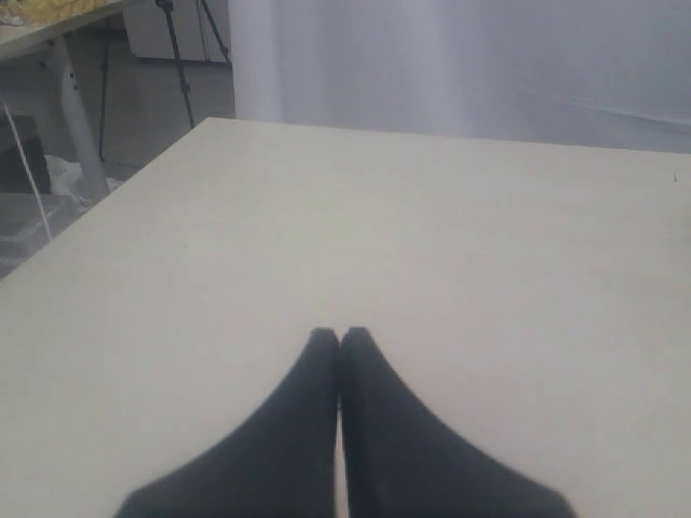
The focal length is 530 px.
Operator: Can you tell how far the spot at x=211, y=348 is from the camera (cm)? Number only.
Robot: 36.7
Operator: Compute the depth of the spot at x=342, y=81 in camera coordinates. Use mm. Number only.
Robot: 889
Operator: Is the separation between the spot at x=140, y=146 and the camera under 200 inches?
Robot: yes
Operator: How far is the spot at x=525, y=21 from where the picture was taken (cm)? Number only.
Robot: 80.8
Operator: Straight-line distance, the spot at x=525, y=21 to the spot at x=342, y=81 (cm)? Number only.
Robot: 29.4
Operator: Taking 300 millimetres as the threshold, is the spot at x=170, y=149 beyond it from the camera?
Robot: yes
